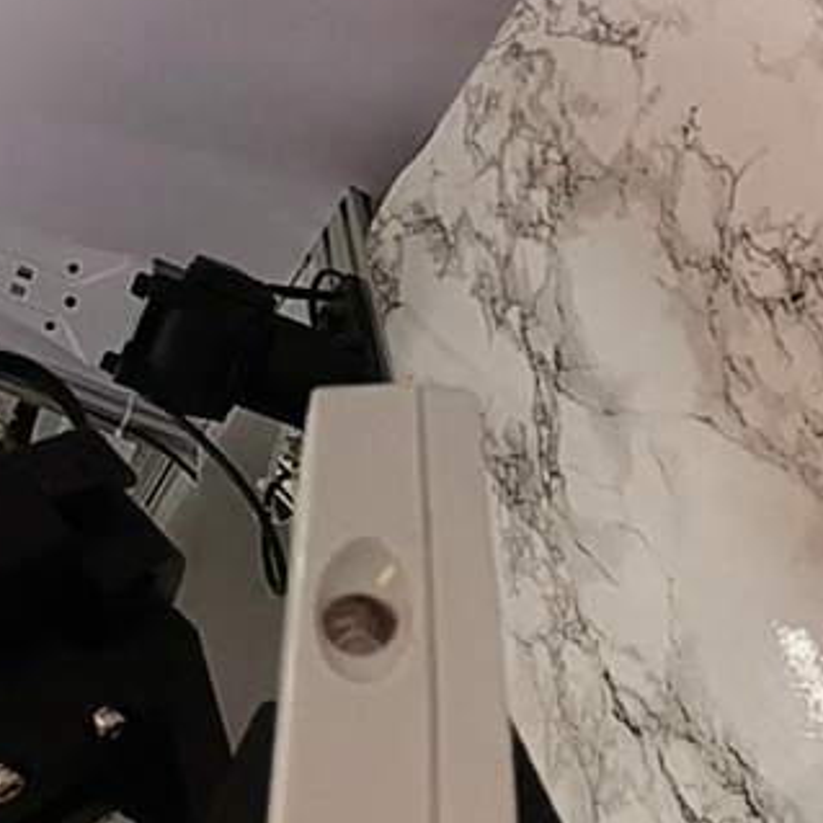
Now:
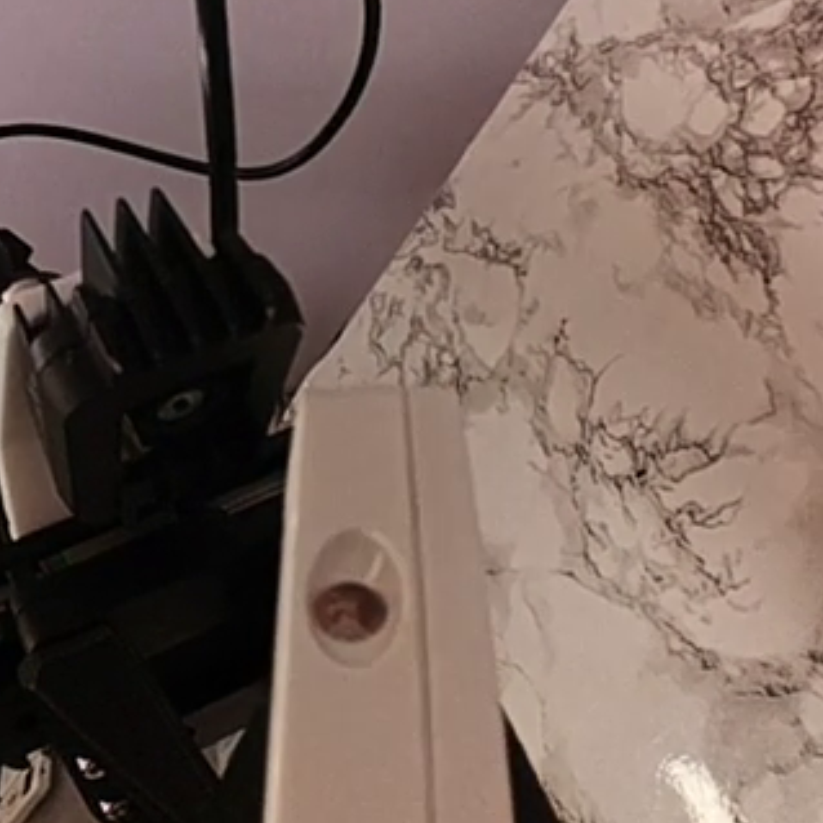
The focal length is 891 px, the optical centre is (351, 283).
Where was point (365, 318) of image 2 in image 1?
[458, 114]
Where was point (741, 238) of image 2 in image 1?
out of view
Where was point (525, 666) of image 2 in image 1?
[648, 534]
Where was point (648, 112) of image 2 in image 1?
out of view
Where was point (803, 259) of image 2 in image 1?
out of view
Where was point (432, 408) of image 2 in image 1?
moved
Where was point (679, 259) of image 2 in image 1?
out of view
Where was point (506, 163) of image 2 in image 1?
out of view
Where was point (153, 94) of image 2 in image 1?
out of view
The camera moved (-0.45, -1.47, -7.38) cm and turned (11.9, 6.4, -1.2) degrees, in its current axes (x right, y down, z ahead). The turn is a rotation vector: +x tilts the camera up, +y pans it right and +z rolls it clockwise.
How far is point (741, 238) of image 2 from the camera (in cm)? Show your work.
Match in image 1: out of view, so can't triangulate
Depth by eye ≈ 36.2 cm
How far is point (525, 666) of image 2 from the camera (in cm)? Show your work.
Match in image 1: (648, 534)
Lens distortion: too large to triangulate
Depth by eye ≈ 34.5 cm
